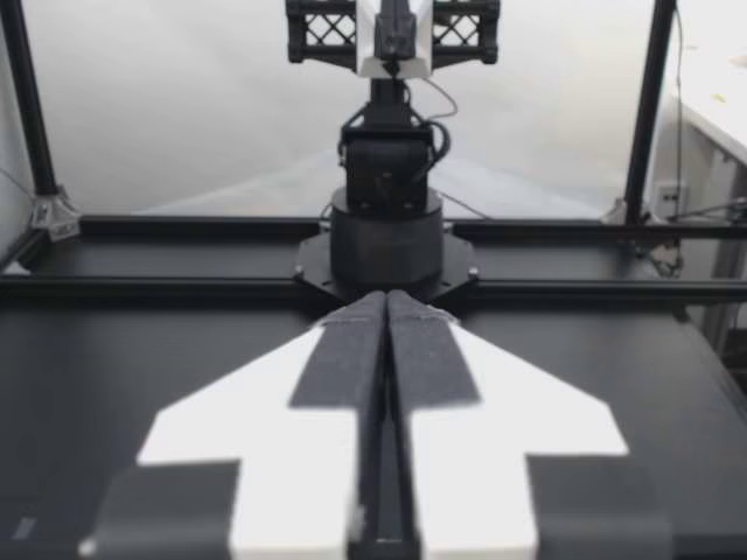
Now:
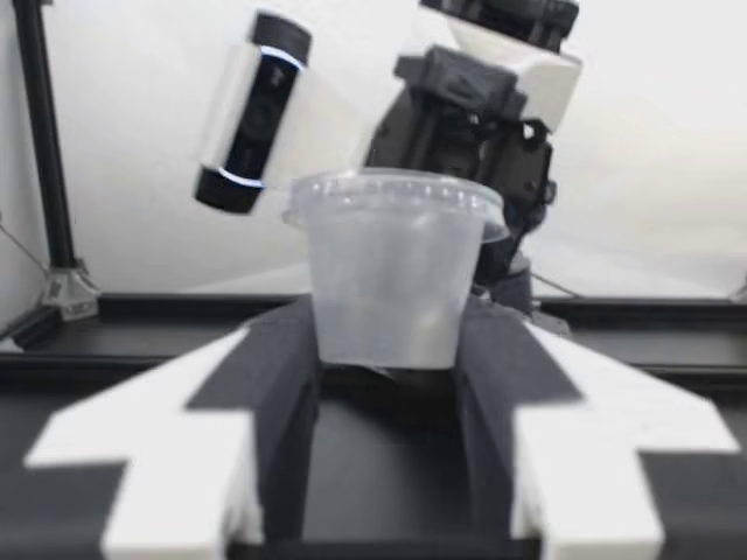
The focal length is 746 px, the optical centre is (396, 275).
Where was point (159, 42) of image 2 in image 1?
out of view
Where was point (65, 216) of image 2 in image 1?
[46, 149]
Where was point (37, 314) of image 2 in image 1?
[31, 237]
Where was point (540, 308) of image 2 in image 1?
[452, 230]
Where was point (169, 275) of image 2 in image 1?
[135, 194]
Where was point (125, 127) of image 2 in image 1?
[89, 64]
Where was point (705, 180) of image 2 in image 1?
[592, 116]
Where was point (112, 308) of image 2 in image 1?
[92, 229]
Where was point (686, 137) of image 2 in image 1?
[578, 80]
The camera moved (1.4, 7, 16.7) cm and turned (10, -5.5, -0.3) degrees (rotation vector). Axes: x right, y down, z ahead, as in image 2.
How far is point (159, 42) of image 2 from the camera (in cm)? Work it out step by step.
Same point in image 1: out of view, so can't triangulate
Depth ≈ 84.4 cm
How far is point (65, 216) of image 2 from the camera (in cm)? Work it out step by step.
Same point in image 1: (46, 149)
Lens distortion: small
Without the rotation = (46, 149) rotated by (-10, 5.5, 0.3) degrees = (134, 281)
Disparity in x = 134 - 65 = 69 px
Pixels from centre = 134 - 396 = -262 px
Depth = (focal length · move right - pixels from centre · move ahead) / disparity = (746 · 1.4 - (-262) · 16.7) / 69 = (1044.4 - (-4375.4)) / 69 = 5419.8 / 69 = 78.5 cm
